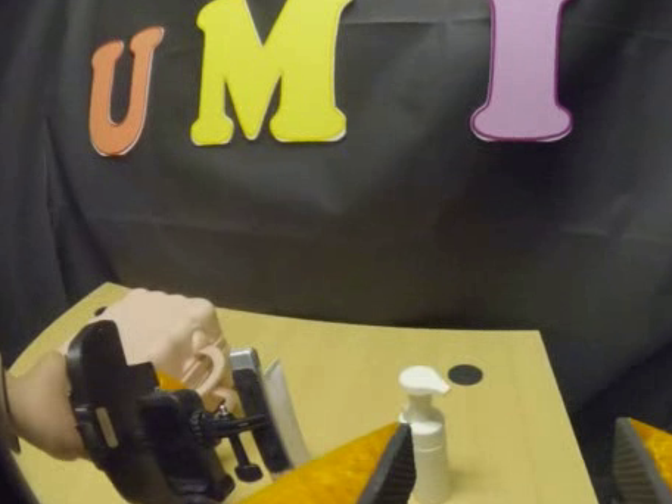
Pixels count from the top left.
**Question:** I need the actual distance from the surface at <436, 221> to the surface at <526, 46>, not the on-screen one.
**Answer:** around 14.6 in

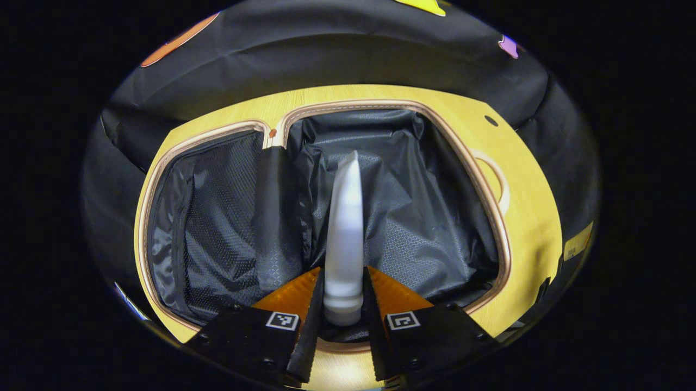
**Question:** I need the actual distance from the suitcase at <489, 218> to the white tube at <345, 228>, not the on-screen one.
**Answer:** around 6.1 in

